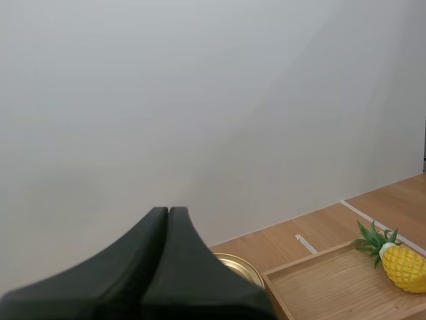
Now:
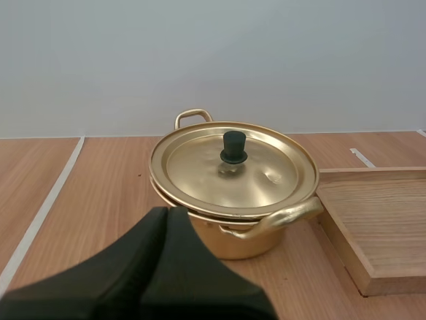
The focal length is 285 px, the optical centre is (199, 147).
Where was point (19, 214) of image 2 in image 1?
out of view
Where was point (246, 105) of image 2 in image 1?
[212, 224]
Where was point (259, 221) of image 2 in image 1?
out of view
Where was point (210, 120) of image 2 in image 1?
hidden
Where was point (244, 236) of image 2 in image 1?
out of view
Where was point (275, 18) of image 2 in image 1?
[214, 166]
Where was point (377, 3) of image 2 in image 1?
[277, 138]
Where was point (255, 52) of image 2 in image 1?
[207, 190]
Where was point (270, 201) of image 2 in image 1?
out of view
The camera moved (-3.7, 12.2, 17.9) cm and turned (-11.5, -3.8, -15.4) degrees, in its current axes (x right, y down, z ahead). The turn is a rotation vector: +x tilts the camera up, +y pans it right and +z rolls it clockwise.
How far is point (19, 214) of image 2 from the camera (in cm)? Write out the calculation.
In image 1: out of view, so can't triangulate
Depth by eye ≈ 32.4 cm
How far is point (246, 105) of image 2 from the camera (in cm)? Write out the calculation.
In image 1: (212, 224)
Lens distortion: small
Without the rotation = (212, 224) rotated by (11.5, 3.8, 15.4) degrees = (217, 169)
Parallax in y = 169 - 105 = 64 px
Pixels from centre = 169 - 147 = 22 px
Depth = (focal length · move down - pixels from centre · move ahead) / parallax = (285 · 12.2 - 22 · 17.9) / 64 = (3477 - 393.8) / 64 = 3083.2 / 64 = 48.2 cm
